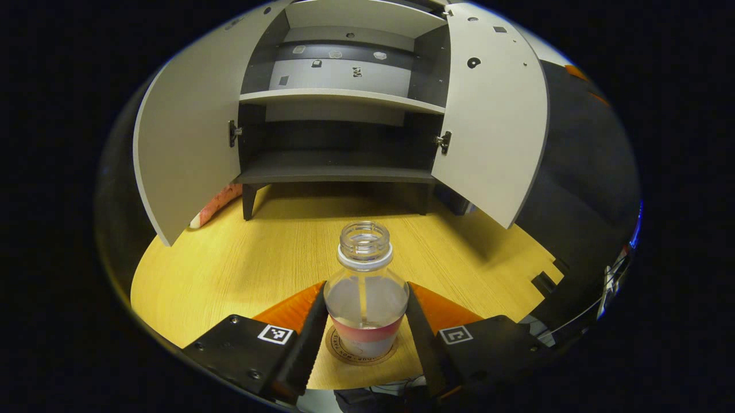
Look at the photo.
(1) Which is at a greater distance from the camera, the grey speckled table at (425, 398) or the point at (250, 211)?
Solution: No grey speckled table in view
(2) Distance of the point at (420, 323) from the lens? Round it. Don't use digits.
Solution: Nine centimetres
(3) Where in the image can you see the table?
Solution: (241, 258)
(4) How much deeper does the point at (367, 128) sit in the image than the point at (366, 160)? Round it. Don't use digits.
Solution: Nine centimetres
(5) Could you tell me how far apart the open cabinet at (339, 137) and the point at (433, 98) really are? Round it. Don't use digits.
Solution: Thirty-one centimetres
